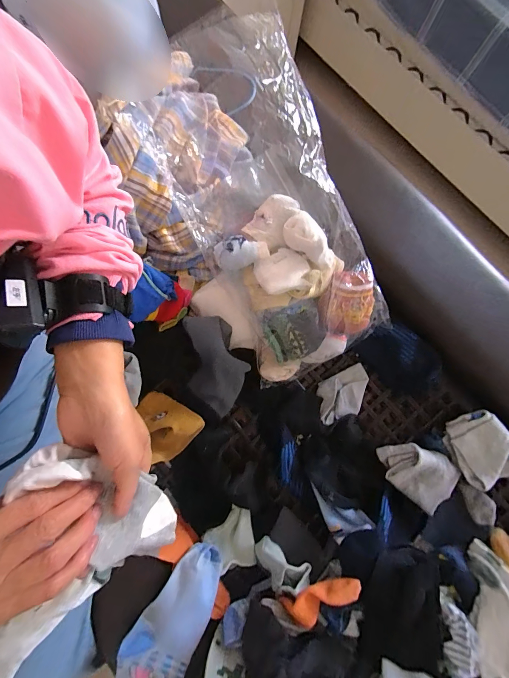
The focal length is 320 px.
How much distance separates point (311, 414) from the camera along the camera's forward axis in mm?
504

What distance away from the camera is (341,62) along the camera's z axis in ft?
3.424

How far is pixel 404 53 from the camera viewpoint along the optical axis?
2.929ft

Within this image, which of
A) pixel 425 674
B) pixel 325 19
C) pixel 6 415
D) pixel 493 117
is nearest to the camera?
pixel 6 415

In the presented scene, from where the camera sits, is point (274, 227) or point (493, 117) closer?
point (274, 227)

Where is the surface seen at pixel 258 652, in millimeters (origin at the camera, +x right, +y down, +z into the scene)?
(3, 344, 363)

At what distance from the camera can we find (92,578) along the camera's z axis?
1.240ft

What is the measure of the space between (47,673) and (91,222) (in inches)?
20.38

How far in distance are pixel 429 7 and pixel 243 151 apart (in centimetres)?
73.3

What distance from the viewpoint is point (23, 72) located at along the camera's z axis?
17.0cm

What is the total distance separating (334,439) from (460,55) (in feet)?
3.288

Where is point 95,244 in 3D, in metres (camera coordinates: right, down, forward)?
(-0.135, -0.080, 0.259)

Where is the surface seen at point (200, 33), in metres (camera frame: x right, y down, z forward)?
(-0.055, -0.311, 0.307)

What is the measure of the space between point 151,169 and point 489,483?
0.634 m

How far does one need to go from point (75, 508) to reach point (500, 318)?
0.598 m

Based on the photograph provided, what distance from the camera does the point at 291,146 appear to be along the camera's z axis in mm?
356

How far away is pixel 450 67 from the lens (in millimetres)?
825

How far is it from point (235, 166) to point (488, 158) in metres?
0.833

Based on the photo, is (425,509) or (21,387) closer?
(21,387)

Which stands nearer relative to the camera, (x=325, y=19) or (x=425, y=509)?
(x=425, y=509)

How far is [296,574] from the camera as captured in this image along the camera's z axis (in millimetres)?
414

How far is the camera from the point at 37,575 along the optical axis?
0.684 feet

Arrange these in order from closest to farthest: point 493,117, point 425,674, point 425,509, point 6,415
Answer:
point 6,415, point 425,674, point 425,509, point 493,117
